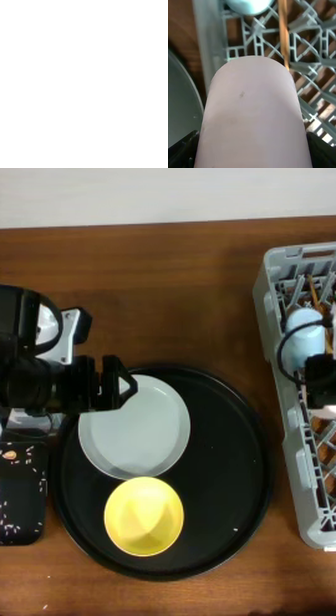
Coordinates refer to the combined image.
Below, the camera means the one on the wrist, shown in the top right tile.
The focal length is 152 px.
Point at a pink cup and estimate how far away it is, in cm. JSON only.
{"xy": [251, 117], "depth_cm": 7.0}
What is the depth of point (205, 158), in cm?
6.7
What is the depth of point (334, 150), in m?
0.068
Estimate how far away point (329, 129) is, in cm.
24.6
